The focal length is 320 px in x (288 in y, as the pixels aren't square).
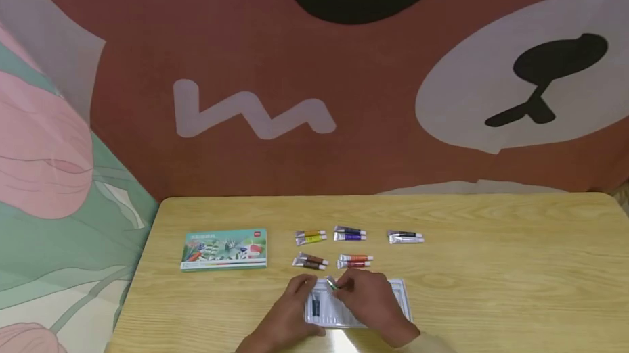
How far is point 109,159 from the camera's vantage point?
0.599 metres

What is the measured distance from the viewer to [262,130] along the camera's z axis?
1.926 ft

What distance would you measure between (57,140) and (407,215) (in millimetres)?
675

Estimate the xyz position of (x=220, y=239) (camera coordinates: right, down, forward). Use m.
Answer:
(-0.204, 0.152, 0.668)

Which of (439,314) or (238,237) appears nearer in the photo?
(439,314)

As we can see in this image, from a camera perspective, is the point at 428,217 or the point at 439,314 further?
the point at 428,217

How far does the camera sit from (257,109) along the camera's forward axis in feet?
1.797

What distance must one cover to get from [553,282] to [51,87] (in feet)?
3.053

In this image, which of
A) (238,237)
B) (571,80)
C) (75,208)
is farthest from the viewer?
(238,237)

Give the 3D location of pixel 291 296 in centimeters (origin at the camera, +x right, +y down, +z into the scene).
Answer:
(-4.0, 23.3, 53.9)

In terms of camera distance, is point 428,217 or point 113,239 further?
point 428,217

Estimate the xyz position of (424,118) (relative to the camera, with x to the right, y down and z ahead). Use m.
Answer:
(0.180, -0.106, 0.578)

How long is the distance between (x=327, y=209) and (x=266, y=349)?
0.361m

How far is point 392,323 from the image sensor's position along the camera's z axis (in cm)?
44.3

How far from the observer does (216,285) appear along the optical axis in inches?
24.14

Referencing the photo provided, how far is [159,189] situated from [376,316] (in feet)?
1.876

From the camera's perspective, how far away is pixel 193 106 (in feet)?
1.784

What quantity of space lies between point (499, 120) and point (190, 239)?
24.72 inches

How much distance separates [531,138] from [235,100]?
510 millimetres

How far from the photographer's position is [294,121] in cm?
56.8

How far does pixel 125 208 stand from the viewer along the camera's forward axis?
63.1cm

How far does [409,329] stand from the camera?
437mm

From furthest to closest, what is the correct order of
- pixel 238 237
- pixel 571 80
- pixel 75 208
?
pixel 238 237 → pixel 571 80 → pixel 75 208
